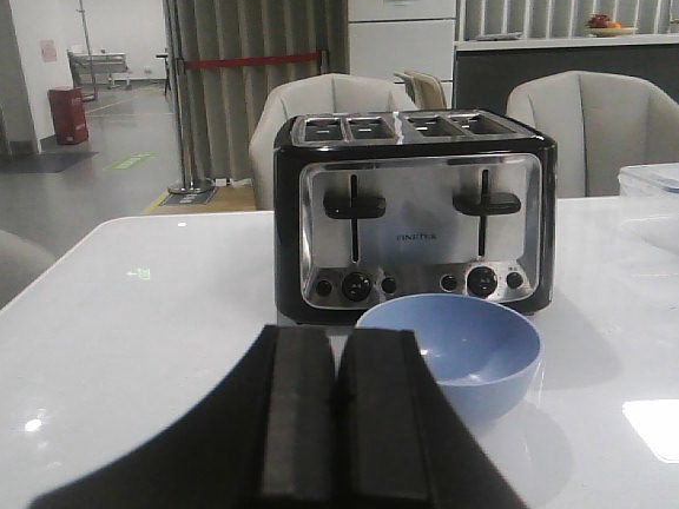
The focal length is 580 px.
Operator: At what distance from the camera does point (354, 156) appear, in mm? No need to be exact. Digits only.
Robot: 487
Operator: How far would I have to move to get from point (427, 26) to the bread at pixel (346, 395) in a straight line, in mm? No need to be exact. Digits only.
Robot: No bread visible
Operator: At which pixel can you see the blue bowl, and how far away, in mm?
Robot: (462, 350), 472 millimeters
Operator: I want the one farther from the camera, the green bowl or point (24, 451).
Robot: Green bowl not found
